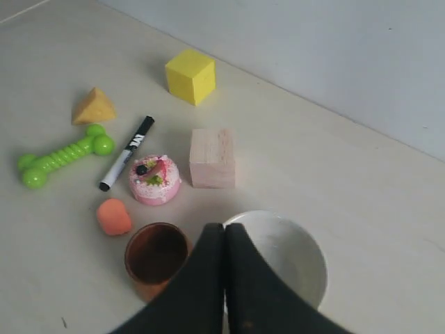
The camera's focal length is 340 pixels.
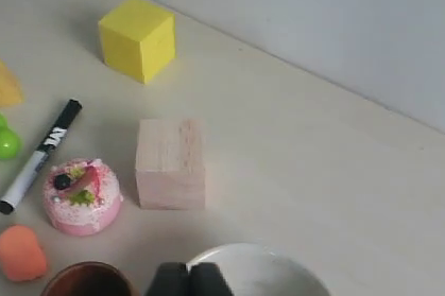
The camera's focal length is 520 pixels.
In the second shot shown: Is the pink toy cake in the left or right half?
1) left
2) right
1

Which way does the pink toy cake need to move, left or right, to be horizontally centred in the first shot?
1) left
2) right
2

